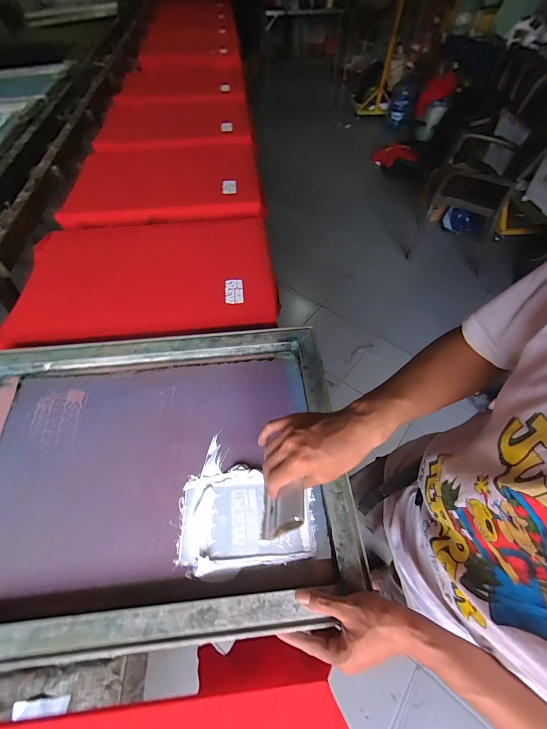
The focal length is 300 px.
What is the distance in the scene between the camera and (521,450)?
0.235 meters

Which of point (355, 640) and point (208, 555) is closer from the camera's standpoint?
point (355, 640)

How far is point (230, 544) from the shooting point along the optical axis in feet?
1.442

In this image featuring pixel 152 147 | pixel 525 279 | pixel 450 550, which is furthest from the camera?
pixel 152 147

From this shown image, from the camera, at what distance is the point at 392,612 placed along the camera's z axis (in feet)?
1.150

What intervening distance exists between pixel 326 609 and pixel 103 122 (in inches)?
73.60

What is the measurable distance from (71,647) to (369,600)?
0.362 metres

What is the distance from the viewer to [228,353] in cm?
61.7

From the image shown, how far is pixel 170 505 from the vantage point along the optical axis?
47.4cm

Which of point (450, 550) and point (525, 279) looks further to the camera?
point (450, 550)

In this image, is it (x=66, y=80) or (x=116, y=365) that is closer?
(x=116, y=365)

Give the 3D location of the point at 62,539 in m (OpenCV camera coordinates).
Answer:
(-0.317, 0.263, 0.453)

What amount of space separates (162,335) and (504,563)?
2.000 ft

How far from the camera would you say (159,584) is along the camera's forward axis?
41.6cm

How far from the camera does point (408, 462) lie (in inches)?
20.79

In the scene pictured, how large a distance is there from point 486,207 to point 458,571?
85.07 inches

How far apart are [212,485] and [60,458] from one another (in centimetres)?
27.2

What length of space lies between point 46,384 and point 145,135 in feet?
4.578

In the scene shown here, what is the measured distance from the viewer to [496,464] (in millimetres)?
266

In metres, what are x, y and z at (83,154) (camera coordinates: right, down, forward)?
(-0.709, -0.786, 1.126)

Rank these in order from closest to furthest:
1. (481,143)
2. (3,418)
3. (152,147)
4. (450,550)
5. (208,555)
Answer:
1. (450,550)
2. (208,555)
3. (3,418)
4. (152,147)
5. (481,143)

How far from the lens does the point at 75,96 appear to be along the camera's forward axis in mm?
1262

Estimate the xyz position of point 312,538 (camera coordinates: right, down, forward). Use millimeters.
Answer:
(58, 257, 445)
